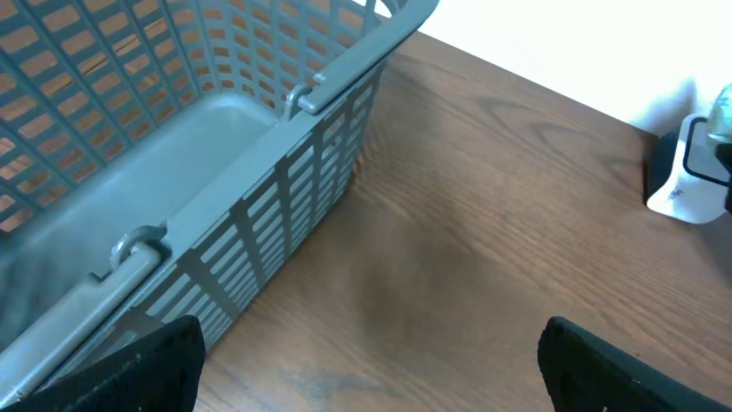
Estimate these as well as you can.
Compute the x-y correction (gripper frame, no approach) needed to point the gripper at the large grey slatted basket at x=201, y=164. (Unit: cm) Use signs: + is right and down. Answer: -20.7, 8.2
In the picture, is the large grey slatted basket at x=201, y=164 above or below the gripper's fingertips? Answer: above
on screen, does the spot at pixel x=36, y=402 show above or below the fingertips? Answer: below
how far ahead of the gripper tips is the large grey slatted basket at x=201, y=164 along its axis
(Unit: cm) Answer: 36.0
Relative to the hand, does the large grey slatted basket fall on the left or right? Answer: left
